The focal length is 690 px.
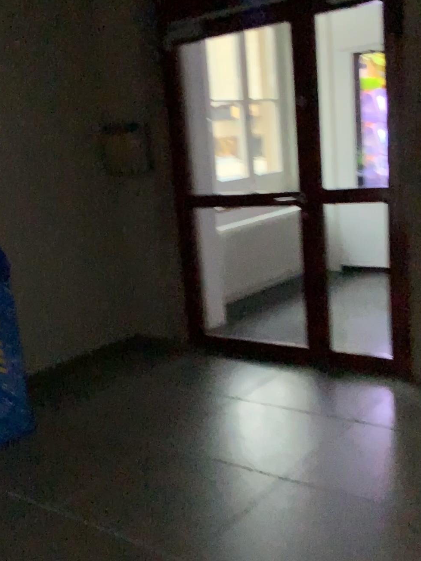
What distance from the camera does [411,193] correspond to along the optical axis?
12.0ft

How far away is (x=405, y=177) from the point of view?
144 inches

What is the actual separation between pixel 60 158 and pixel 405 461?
2908 mm

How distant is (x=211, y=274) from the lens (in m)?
4.99

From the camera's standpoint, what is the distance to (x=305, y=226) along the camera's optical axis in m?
4.14

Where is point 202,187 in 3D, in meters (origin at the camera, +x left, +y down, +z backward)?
(0.06, -0.63, -4.68)

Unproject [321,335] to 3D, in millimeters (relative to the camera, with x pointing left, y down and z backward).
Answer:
(-683, 343, -4232)

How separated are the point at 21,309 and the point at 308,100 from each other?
219cm

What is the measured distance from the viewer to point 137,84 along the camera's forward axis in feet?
15.7

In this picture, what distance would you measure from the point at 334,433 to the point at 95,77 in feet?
9.38

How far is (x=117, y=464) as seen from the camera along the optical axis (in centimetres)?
324

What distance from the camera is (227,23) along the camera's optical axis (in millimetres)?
4220

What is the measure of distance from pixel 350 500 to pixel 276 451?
0.55 metres

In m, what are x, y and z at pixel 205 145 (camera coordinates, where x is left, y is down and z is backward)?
(0.04, -0.90, -4.62)

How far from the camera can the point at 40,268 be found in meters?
4.48

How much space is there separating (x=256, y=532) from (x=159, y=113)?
299 centimetres

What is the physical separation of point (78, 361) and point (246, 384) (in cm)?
133

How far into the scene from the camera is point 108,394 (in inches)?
167
